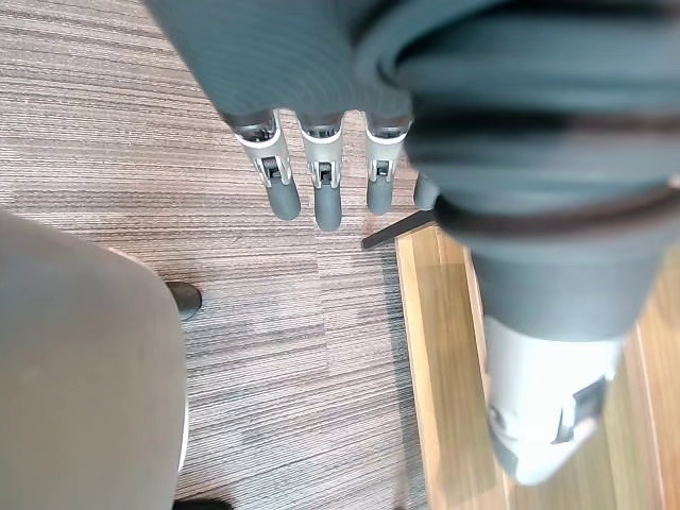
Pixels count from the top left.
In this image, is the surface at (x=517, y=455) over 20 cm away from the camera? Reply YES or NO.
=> NO
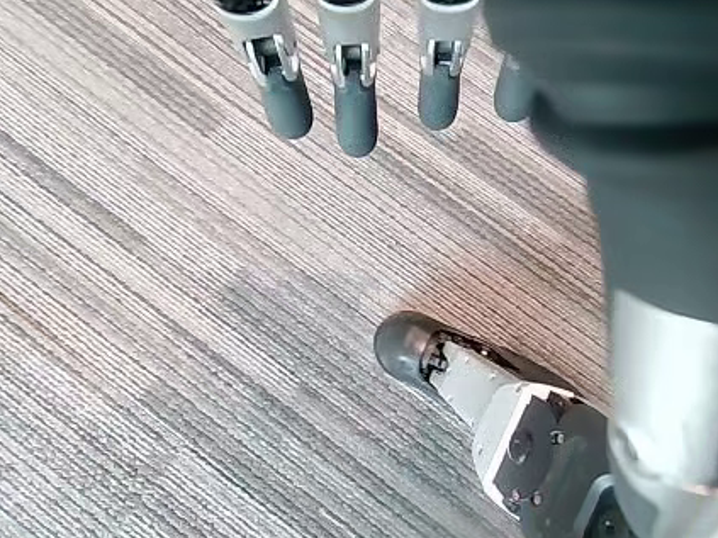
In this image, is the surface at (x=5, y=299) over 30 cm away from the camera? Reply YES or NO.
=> YES
